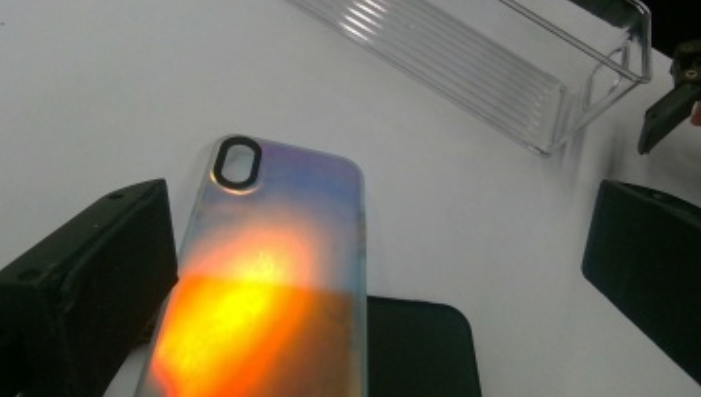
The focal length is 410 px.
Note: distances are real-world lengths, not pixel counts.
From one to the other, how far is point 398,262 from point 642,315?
0.123 meters

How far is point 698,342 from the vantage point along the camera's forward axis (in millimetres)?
73

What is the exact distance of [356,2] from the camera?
295mm

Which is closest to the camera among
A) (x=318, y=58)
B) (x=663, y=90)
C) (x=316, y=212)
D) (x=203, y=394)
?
(x=203, y=394)

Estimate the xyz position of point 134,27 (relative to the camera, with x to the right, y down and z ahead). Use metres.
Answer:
(-0.120, -0.095, 0.220)

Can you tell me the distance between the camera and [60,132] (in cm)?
17.7

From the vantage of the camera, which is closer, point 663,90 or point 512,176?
point 512,176

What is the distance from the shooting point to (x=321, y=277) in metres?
0.168

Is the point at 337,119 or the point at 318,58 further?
the point at 318,58

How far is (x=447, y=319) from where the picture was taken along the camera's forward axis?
18.4 cm

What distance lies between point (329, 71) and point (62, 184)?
0.509 feet

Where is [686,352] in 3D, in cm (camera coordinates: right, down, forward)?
(5.9, 2.7, 7.5)

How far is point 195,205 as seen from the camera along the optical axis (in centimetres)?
16.9

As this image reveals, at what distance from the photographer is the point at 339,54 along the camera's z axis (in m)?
0.262

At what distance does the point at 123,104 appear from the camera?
195 millimetres

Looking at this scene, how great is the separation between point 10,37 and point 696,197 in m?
0.441

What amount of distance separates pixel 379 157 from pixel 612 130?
0.204 metres

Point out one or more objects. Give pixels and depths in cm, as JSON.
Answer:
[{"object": "iridescent phone case", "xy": [262, 310], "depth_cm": 15.5}]
